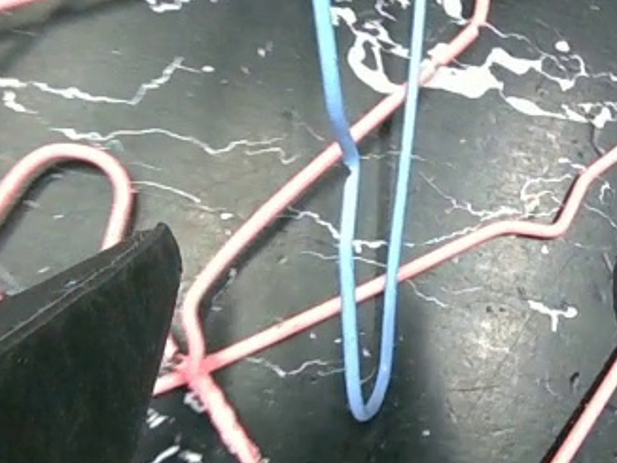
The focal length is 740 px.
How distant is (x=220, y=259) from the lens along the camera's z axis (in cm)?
21.4

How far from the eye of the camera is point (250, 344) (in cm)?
22.2

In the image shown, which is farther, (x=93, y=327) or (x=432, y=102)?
(x=432, y=102)

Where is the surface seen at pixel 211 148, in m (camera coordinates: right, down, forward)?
(-0.030, -0.026, 0.235)

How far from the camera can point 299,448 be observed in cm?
22.2

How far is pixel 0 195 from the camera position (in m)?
0.225

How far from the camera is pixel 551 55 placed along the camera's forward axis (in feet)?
0.802

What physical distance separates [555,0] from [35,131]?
6.96 inches

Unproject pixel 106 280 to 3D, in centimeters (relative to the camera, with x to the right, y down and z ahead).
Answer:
(-3.1, 0.7, 12.3)

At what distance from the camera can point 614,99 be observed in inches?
9.57

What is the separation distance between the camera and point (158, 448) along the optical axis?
0.725 feet

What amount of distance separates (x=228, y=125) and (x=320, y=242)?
0.047m

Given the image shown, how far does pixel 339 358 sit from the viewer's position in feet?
0.744

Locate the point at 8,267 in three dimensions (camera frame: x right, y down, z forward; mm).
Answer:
(-86, 10, 227)

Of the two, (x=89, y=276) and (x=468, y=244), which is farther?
(x=468, y=244)

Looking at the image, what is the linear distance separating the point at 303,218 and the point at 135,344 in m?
0.105

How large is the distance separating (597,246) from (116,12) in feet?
0.566

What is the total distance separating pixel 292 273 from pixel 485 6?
108 millimetres

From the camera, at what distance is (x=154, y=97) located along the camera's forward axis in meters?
0.236

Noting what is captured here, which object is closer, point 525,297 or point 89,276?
point 89,276

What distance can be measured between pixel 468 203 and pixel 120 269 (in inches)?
5.34
